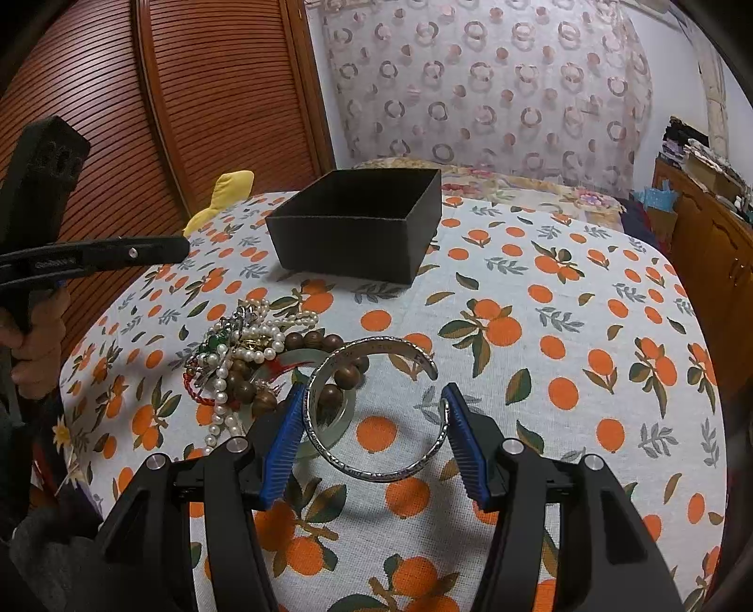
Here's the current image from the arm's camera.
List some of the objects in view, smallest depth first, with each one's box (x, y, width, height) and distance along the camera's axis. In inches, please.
1. white pearl necklace: [194, 299, 125, 156]; 7.1 in
2. black box: [266, 168, 176, 117]; 7.6 in
3. yellow cloth: [183, 170, 71, 67]; 22.6 in

